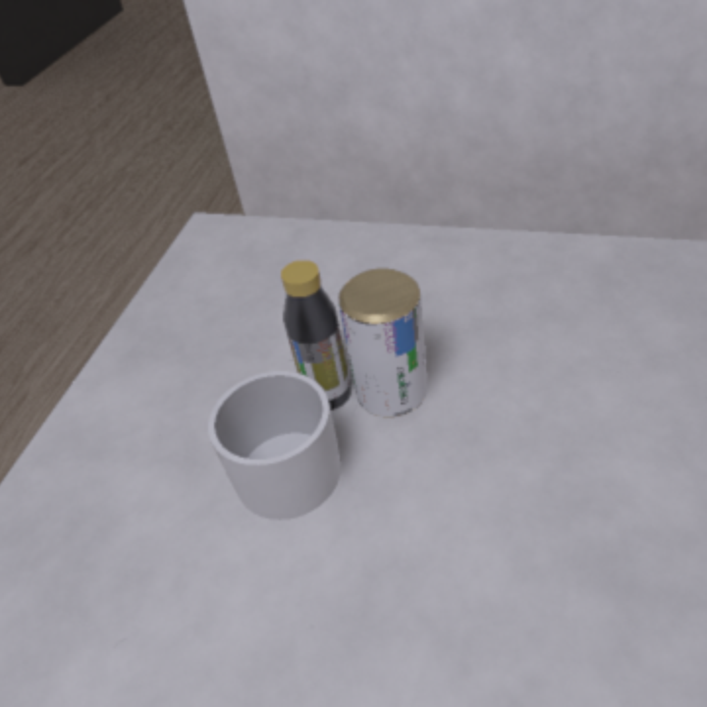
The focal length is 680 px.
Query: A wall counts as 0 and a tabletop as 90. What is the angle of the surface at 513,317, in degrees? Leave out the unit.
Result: 90
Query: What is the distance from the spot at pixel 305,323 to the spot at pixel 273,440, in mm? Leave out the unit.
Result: 117
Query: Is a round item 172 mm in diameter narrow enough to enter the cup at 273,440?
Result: No.
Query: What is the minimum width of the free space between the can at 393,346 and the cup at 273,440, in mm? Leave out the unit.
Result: 42
